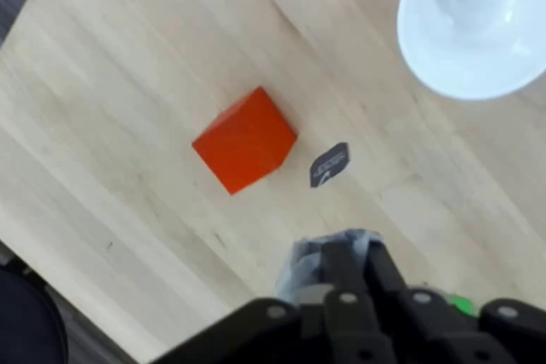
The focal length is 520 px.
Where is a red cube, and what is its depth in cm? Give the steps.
Pixel: (245, 142)
Endpoints: (211, 170), (282, 114)
Size in pixels = √((282 - 211)² + (170 - 114)²) = 90 px
True size ≈ 7.0 cm
Distance from the camera = focal length · true size / size in pixels = 520 · 7.0 / 90 = 40.4 cm
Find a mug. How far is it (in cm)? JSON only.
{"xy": [486, 33], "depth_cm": 25.3}
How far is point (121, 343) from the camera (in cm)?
65.3
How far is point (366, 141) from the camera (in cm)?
39.6
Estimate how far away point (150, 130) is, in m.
0.456
